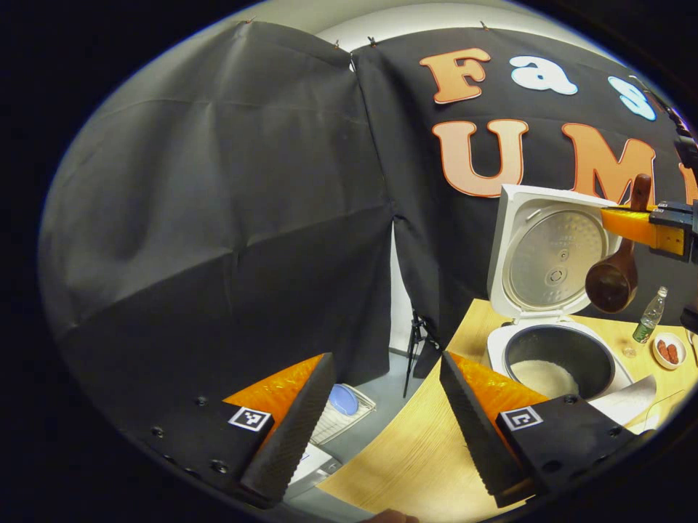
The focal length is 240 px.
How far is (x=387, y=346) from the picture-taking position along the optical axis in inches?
45.58

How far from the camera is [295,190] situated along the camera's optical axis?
547mm

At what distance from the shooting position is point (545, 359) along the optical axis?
28.9 cm

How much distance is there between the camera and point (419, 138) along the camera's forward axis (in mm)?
738

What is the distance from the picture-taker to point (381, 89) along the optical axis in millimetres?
705

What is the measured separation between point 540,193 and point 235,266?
1.807 feet

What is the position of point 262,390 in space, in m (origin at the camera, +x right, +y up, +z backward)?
(-0.047, -0.074, -0.097)

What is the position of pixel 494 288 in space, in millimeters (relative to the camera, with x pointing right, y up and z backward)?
(219, -47, -302)

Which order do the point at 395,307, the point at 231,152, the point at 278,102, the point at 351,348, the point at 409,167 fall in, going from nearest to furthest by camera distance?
the point at 231,152, the point at 278,102, the point at 409,167, the point at 351,348, the point at 395,307

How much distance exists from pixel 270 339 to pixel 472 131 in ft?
3.062

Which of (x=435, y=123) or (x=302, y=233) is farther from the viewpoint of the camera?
(x=435, y=123)

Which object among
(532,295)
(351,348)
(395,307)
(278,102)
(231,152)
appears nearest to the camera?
(532,295)

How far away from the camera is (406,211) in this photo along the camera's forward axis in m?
0.881

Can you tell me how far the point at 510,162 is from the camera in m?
0.526

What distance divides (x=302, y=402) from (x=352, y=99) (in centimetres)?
98.7

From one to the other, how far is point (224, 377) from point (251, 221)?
43.0 centimetres

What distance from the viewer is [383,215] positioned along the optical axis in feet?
2.861

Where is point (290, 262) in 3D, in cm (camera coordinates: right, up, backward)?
(-14.5, -0.3, -56.0)

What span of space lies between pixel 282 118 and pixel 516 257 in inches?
25.18

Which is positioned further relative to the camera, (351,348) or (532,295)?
(351,348)

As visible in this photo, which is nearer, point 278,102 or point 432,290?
point 278,102

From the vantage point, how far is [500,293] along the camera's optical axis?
303mm

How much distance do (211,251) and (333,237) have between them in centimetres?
35.3
